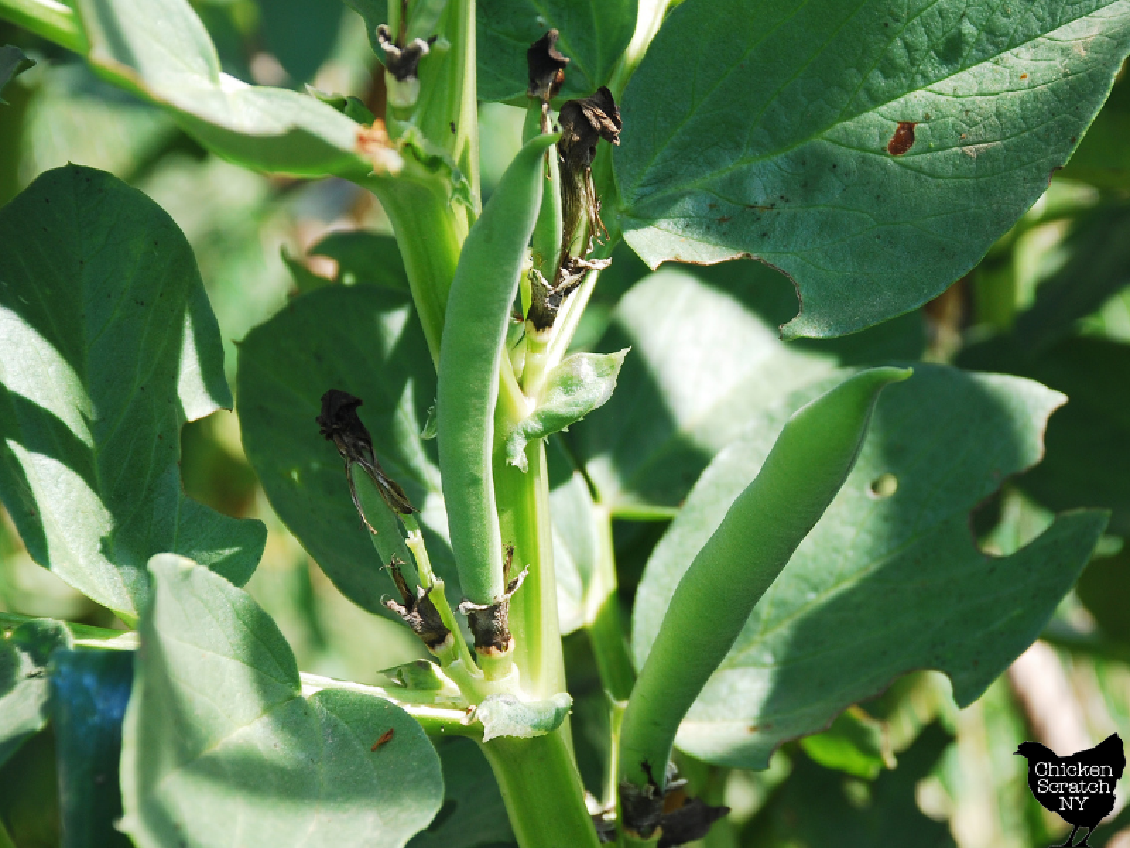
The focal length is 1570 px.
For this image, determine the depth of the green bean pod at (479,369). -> I'd say 238 mm.
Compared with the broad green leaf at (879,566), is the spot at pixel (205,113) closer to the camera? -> Yes
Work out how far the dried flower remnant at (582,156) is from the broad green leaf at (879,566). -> That's roughly 108 mm.
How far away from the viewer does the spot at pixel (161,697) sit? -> I'd estimate 226 mm.
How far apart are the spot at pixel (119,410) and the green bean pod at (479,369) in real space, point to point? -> That's roughly 79 mm.
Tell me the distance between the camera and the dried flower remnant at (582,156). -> I'd say 261 mm.
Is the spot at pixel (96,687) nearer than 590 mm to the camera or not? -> Yes
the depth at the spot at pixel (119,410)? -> Close to 281 mm.
